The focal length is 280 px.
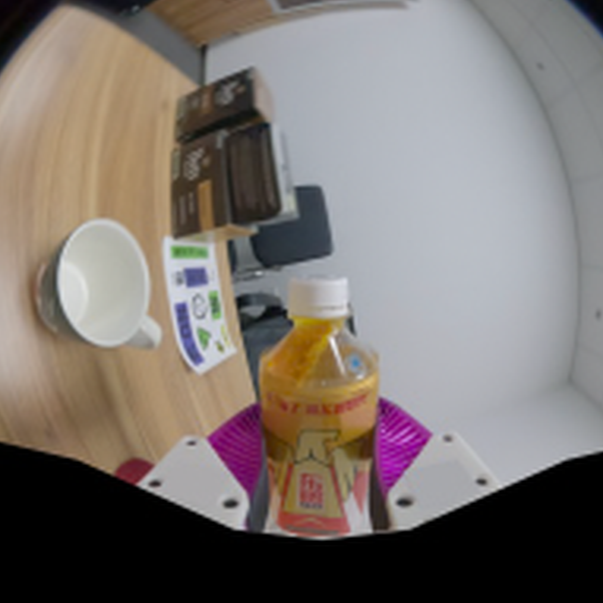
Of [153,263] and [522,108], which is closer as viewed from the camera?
[153,263]

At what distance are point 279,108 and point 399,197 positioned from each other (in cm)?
95.9

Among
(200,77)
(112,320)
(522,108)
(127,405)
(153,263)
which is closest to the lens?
(112,320)

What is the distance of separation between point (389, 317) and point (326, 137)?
3.769 feet

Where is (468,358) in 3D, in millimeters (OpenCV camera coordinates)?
(1065, 381, 1514)

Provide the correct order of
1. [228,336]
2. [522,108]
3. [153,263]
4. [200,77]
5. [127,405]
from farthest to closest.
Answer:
[200,77]
[522,108]
[228,336]
[153,263]
[127,405]

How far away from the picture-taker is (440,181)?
1.34 m

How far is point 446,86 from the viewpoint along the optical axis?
1164 millimetres

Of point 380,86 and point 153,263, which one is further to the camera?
point 380,86

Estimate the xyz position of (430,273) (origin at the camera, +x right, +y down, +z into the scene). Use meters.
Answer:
(0.746, -0.161, 1.469)

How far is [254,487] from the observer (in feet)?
0.24

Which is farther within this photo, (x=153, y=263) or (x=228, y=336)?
(x=228, y=336)

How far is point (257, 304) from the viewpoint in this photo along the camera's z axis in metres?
1.03

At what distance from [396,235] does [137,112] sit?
1.44 m

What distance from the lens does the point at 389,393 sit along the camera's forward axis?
1.67m

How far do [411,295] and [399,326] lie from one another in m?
0.20

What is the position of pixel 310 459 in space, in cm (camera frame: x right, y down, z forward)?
(0.3, 6.6, 10.2)

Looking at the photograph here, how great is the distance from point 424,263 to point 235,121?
1391 millimetres

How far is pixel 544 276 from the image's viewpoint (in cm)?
127.9

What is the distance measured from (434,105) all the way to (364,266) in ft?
3.76

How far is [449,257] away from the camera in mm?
1424

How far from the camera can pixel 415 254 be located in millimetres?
1469

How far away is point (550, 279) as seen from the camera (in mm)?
1268
